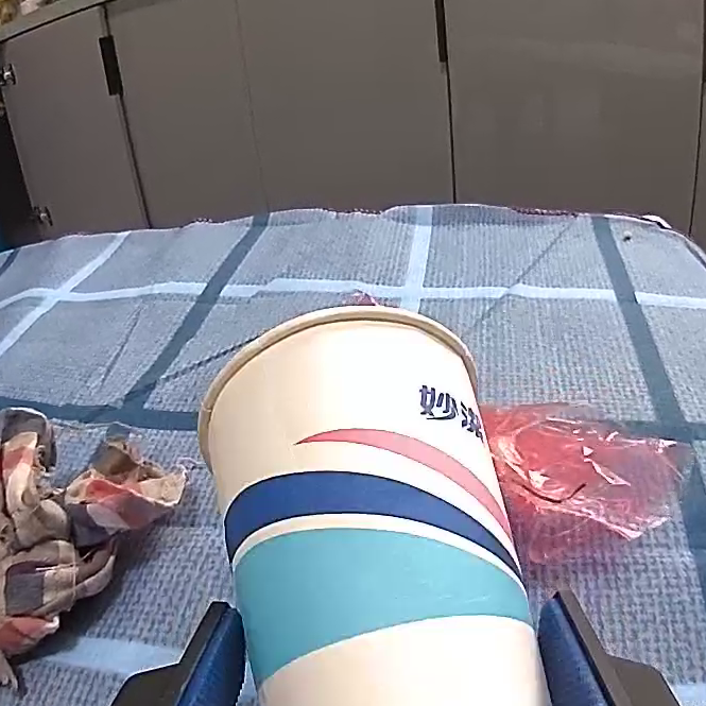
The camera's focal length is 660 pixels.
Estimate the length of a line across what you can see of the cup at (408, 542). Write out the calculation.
Actual span: about 5.0 cm
Edge pixels: (234, 582), (506, 521)
Span in pixels = sqrt((506 - 234)^2 + (582 - 521)^2) = 279 px
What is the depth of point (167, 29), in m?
1.150
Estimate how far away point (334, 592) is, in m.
0.102
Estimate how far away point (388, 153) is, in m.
1.149
